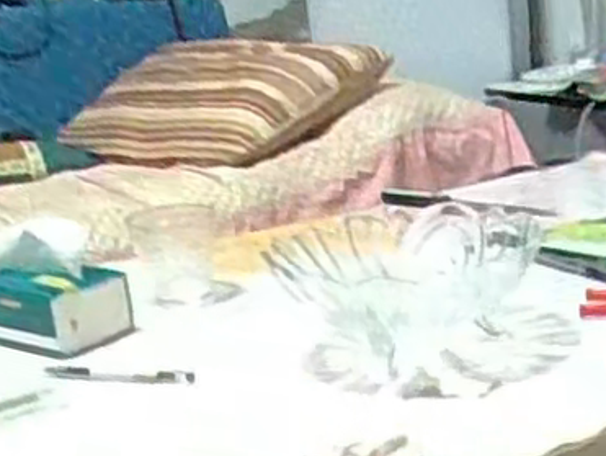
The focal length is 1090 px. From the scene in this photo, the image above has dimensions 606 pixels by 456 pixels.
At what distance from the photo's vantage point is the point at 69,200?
194.7cm

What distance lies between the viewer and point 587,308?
91.9 cm

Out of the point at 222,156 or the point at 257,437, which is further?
the point at 222,156

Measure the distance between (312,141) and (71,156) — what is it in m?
0.641

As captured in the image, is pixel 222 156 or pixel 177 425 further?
pixel 222 156

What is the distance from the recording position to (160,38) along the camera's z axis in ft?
9.510

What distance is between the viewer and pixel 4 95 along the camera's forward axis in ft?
9.141

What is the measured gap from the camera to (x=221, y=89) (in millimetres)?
2208

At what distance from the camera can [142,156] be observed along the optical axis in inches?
86.96

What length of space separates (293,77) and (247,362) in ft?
4.086

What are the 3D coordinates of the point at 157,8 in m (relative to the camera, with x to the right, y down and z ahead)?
(-0.368, -0.559, 2.899)

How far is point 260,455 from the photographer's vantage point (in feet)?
2.854

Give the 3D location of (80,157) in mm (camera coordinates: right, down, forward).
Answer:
(-456, -143, 2334)

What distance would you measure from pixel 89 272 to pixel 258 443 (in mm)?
259

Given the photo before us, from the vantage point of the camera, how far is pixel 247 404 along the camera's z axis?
2.912ft

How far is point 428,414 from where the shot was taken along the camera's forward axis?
784 millimetres

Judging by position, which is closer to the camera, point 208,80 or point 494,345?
point 494,345

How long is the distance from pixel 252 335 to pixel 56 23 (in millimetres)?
2001

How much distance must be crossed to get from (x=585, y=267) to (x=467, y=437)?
32.1cm

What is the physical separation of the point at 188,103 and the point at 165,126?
0.078 meters

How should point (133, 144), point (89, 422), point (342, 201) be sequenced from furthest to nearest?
point (133, 144) > point (342, 201) > point (89, 422)

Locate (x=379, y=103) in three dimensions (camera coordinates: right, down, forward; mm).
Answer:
(140, -224, 1985)

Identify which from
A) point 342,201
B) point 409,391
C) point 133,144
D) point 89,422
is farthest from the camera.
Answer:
point 133,144
